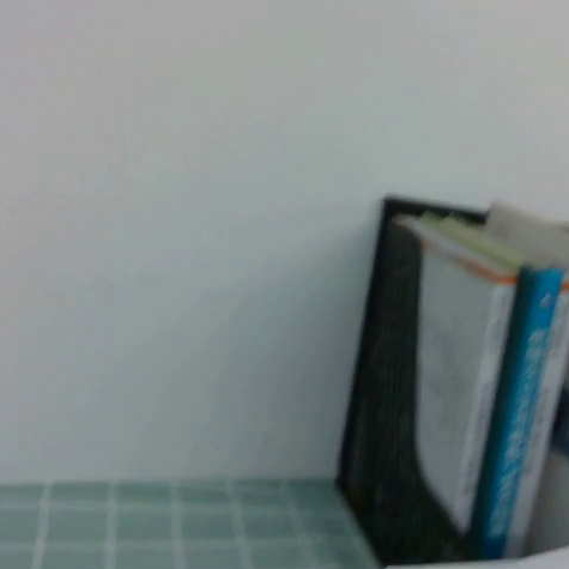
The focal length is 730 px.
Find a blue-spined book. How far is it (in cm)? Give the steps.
Pixel: (513, 416)
Endpoints: (494, 408), (535, 416)
Apparent size = √((535 − 494)² + (416 − 408)²) = 42 px
True size ≈ 2.6 cm
Depth = focal length × true size ÷ apparent size = 730 × 2.6 ÷ 42 = 45.2 cm
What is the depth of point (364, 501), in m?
0.611
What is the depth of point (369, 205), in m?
0.593
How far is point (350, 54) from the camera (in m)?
0.548
